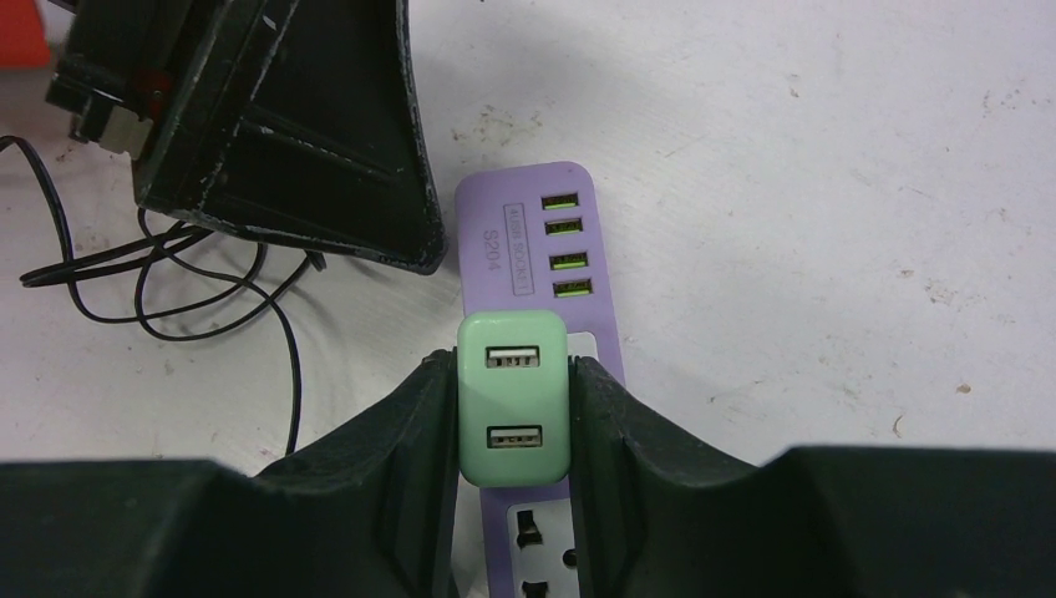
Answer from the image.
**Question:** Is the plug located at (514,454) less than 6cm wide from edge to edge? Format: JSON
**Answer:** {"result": true}

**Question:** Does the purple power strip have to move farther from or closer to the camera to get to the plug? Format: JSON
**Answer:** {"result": "closer"}

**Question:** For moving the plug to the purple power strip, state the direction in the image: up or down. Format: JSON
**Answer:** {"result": "up"}

